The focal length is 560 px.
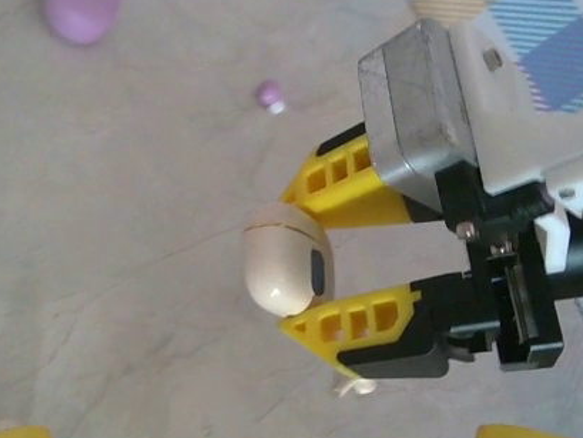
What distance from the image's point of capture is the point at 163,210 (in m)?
0.31

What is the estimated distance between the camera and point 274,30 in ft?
1.66

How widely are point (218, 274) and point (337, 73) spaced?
0.30 meters

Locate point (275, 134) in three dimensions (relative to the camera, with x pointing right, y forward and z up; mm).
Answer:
(-12, 428, 63)

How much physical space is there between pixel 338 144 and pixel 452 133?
9.9 cm

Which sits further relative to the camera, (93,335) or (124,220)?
(124,220)

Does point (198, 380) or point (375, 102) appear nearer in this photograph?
point (375, 102)

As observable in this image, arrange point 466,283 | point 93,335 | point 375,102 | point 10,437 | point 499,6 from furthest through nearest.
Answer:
point 499,6 → point 93,335 → point 466,283 → point 375,102 → point 10,437

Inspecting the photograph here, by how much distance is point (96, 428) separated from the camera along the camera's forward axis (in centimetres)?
22.7

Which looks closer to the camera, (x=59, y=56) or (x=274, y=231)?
(x=274, y=231)

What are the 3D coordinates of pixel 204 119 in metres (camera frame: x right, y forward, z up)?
(-0.059, 0.377, 0.067)

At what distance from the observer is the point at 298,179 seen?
24.4cm

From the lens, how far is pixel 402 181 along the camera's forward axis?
150 millimetres

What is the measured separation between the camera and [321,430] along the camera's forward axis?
0.32 meters

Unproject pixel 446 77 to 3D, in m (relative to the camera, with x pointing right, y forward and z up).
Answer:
(0.039, 0.146, 0.036)

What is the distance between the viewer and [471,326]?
18.0 centimetres

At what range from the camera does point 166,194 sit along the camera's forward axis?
32.0 cm

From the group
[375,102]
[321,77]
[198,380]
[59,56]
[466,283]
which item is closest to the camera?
[375,102]

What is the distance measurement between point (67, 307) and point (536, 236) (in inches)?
7.59

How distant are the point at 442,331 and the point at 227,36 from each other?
0.34m

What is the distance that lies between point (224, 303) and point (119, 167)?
95 millimetres

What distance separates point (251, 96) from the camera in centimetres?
42.9

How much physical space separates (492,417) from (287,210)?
12.56 inches
